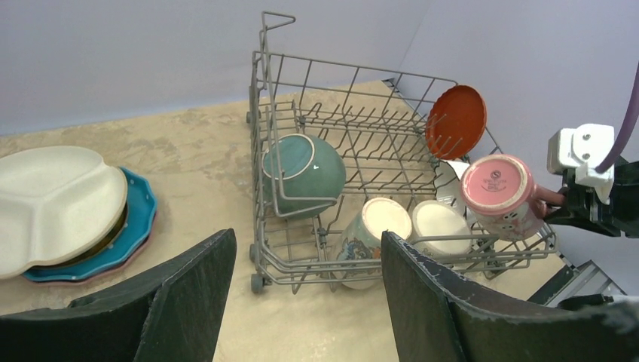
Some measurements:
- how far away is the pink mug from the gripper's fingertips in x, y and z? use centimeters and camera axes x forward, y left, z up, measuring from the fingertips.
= (24.9, -23.0, 0.5)
